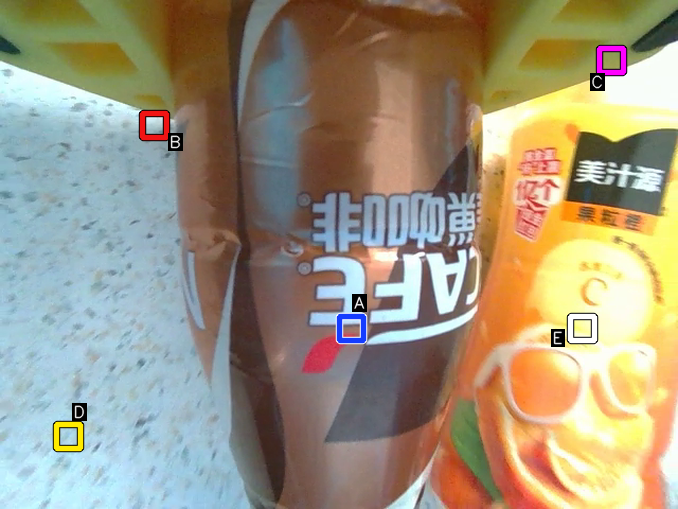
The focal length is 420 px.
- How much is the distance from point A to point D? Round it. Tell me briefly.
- About 12 centimetres.
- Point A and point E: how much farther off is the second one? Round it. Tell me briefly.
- Point E is 4 centimetres farther back.
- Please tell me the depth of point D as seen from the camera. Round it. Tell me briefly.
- Its depth is about 13 centimetres.
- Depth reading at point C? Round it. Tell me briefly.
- Point C sits about 7 centimetres away.
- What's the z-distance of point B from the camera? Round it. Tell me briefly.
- 13 centimetres from the camera.
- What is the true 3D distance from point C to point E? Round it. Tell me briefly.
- 7 centimetres or so.
